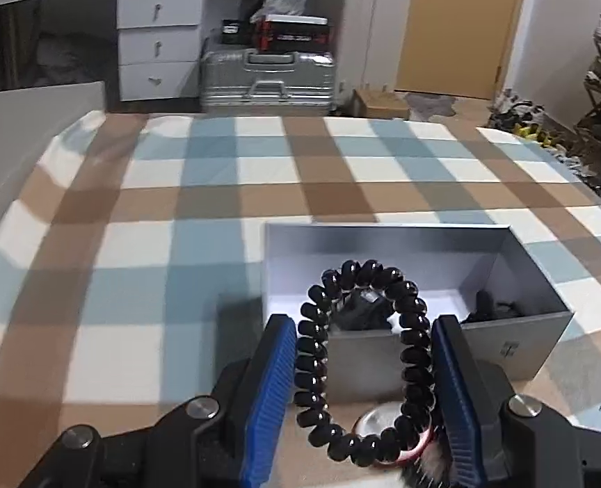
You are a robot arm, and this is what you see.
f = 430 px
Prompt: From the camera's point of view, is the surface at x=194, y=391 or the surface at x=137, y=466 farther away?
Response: The surface at x=194, y=391

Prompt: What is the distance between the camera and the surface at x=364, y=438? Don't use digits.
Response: Eleven centimetres

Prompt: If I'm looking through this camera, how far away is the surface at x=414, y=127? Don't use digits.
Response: Sixty-two centimetres

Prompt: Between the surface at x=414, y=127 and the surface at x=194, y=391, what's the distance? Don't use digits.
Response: Fifty-two centimetres

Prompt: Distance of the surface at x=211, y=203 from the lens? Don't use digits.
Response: Forty-one centimetres

